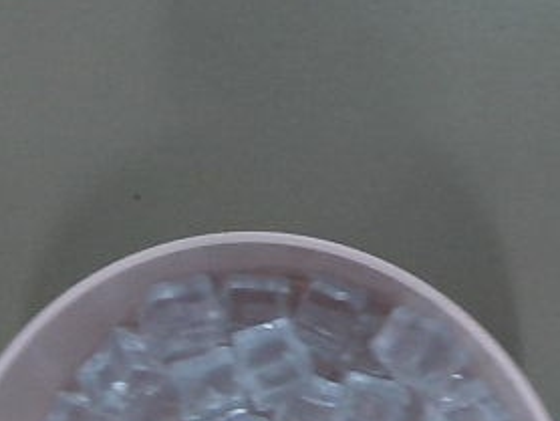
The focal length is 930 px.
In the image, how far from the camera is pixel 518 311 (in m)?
0.36

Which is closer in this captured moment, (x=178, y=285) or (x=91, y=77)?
(x=178, y=285)

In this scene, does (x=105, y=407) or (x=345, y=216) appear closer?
(x=105, y=407)

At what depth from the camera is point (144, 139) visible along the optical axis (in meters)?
0.40

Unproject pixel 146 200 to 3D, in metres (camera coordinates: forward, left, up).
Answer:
(0.398, 0.055, 0.004)

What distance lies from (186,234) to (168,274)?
0.08 meters

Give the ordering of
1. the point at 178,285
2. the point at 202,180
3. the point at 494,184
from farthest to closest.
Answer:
the point at 202,180 → the point at 494,184 → the point at 178,285

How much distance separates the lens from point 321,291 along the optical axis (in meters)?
0.33

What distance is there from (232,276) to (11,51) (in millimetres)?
160

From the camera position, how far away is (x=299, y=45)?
1.273ft

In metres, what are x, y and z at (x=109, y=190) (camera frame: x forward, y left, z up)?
(0.401, 0.071, 0.009)

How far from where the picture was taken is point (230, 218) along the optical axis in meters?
0.39

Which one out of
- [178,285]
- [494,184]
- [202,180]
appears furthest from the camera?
[202,180]

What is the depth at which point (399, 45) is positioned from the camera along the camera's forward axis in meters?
0.38

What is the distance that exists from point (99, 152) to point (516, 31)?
181 mm

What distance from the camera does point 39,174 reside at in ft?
1.34

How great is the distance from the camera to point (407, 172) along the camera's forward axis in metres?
0.38

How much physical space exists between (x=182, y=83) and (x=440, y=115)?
109mm

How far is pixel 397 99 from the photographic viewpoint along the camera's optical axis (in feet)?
1.24

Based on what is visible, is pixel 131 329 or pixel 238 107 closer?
pixel 131 329

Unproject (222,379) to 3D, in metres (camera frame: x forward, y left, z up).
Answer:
(0.330, 0.020, -0.059)

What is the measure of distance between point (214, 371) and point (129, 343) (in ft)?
0.10

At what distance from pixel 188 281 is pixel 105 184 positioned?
0.314 feet
